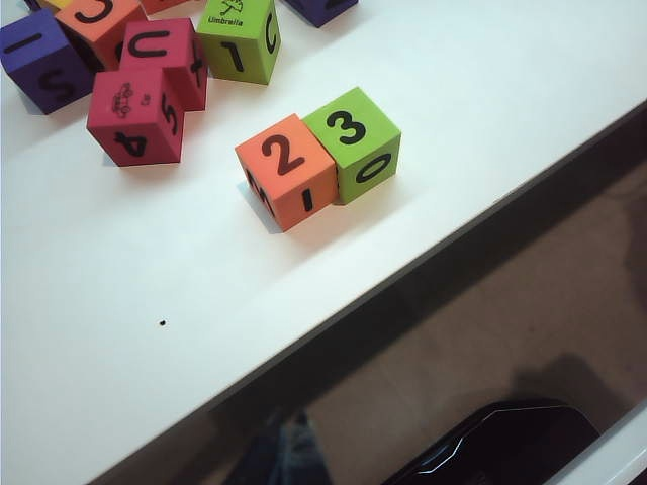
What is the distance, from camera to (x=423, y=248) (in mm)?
331

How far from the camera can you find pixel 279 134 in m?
0.315

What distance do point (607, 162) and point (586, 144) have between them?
1.015 meters

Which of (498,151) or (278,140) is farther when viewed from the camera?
(498,151)

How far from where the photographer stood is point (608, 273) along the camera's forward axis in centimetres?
110.5

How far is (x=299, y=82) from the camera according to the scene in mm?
396

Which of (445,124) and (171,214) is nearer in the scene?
(171,214)

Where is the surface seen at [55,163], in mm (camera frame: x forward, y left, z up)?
(372, 224, 65)

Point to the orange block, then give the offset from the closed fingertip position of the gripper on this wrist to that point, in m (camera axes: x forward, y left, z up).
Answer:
(285,170), offset (0.208, 0.022, 0.087)

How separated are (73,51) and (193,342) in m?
0.251

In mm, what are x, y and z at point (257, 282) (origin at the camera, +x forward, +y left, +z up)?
(325, 53, -27)

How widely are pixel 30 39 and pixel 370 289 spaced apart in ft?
1.077

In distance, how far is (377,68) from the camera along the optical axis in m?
0.399

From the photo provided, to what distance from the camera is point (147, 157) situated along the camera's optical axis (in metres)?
0.359

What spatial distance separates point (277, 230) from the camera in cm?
34.0

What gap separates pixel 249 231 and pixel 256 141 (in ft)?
0.222

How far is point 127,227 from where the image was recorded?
13.65 inches

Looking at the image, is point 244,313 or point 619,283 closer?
point 244,313
